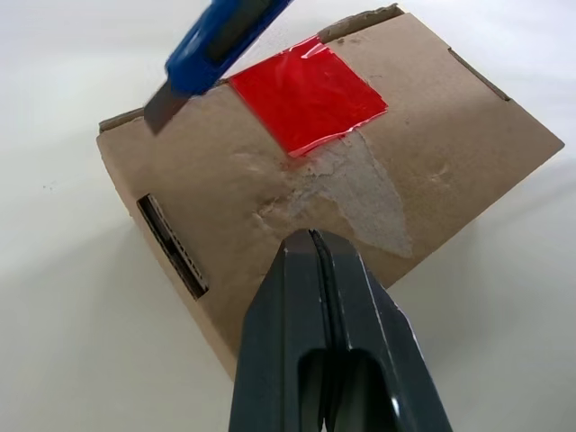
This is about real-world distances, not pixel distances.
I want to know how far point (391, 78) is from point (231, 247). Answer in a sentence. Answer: The distance of point (391, 78) from point (231, 247) is about 0.096m.
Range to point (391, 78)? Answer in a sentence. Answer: The range from the camera to point (391, 78) is 0.143m.
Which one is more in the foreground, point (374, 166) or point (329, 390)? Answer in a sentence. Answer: Weighing point (374, 166) against point (329, 390) for camera distance, the nearer is point (329, 390).
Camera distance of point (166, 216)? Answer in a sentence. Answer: Point (166, 216) sits 0.103m from the camera.
